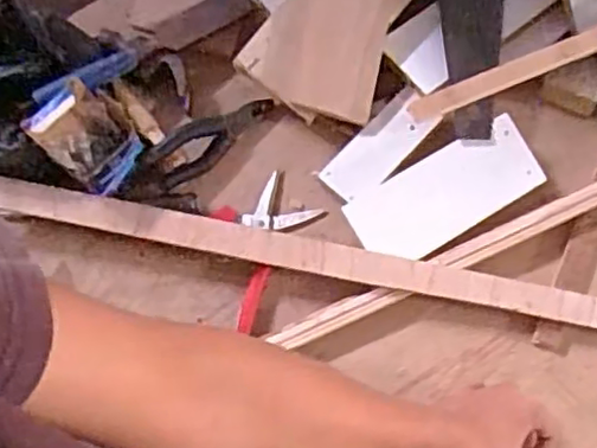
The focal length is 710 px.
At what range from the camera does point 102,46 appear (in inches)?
31.17

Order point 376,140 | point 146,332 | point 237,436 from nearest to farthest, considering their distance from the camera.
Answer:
point 146,332, point 237,436, point 376,140

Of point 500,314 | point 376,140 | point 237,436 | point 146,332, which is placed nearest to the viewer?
point 146,332

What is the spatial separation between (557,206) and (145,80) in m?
0.441

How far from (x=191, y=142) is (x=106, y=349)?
0.452 meters

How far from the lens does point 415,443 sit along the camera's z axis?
0.466 meters

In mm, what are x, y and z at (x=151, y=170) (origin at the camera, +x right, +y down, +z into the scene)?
(-144, -52, 756)

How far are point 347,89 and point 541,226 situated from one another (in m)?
0.247

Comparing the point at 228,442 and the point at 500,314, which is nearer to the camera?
the point at 228,442

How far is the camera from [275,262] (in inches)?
27.39

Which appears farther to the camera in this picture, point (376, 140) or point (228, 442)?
point (376, 140)

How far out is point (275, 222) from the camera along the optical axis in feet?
2.440

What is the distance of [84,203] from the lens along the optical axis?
2.390 feet

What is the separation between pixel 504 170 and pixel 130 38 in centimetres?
41.0

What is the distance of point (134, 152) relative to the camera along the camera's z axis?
73.8 centimetres

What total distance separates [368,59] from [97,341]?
509mm

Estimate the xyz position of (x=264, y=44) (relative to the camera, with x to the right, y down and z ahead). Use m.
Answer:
(-0.031, -0.182, 0.760)

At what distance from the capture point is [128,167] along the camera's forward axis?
743mm

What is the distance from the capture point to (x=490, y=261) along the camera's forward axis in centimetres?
69.2

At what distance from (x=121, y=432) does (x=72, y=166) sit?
413 mm

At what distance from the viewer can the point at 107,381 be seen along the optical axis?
0.332m

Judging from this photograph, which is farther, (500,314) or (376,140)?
(376,140)

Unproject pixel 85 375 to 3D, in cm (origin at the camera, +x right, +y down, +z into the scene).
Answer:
(-9.0, 6.6, 32.3)
